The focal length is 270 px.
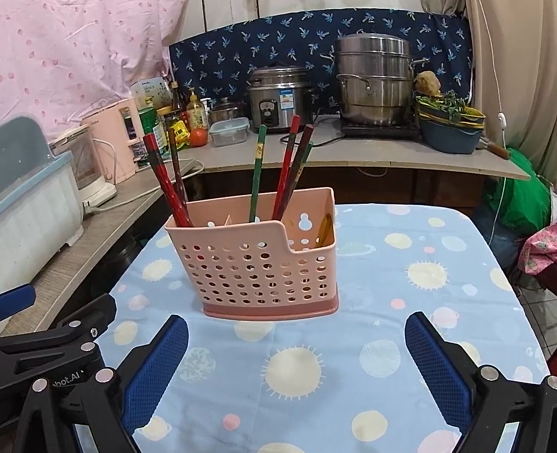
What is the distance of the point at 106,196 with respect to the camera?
606mm

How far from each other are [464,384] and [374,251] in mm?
371

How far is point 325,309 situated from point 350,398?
122mm

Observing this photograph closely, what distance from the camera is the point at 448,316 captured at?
0.916 feet

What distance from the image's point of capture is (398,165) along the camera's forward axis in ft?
2.162

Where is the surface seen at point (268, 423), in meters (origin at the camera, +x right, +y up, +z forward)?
(-0.013, -0.195, 0.217)

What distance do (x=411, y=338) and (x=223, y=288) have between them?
0.827 ft

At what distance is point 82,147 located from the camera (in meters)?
0.564

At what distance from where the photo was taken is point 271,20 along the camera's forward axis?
0.952m

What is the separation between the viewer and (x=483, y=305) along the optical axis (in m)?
0.277

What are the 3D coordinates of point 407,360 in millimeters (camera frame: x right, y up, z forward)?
(140, -146, 245)

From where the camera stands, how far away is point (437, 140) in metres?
0.710

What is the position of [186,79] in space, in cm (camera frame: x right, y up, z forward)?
(-48.5, 76.0, 119.4)

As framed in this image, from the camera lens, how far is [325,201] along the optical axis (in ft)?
1.002

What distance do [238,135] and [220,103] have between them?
14.07 inches

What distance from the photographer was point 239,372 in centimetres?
27.2

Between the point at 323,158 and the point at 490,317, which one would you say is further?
the point at 323,158

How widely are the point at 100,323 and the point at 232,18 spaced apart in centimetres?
145.2

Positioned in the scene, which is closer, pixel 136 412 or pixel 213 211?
pixel 136 412

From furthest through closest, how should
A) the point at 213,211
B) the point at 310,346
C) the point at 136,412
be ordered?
the point at 213,211, the point at 310,346, the point at 136,412

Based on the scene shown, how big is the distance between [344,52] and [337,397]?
0.924 meters

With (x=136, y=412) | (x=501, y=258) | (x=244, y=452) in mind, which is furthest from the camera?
(x=501, y=258)

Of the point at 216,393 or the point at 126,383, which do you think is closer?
the point at 126,383
